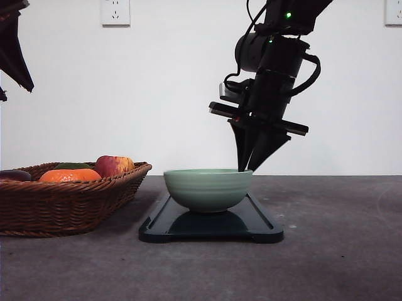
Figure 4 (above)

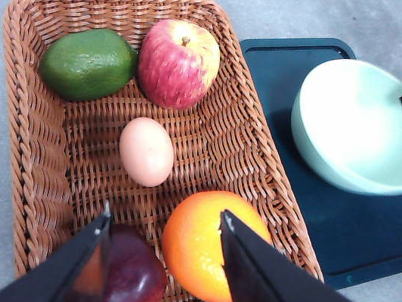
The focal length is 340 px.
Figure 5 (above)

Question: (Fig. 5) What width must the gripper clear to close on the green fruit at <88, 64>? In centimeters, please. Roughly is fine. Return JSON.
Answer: {"answer_cm": 6}

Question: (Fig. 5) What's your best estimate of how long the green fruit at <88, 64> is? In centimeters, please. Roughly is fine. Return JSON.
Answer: {"answer_cm": 8}

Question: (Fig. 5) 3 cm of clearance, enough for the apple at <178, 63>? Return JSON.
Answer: {"answer": false}

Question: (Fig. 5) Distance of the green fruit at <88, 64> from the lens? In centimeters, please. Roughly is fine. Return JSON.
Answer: {"answer_cm": 27}

